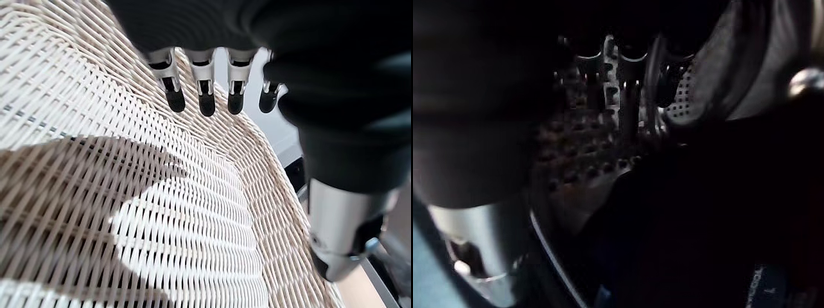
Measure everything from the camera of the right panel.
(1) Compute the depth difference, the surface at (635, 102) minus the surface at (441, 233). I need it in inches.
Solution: ~1.9 inches
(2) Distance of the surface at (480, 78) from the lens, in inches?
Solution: ~2.1 inches
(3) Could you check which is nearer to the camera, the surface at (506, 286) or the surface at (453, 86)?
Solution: the surface at (453, 86)
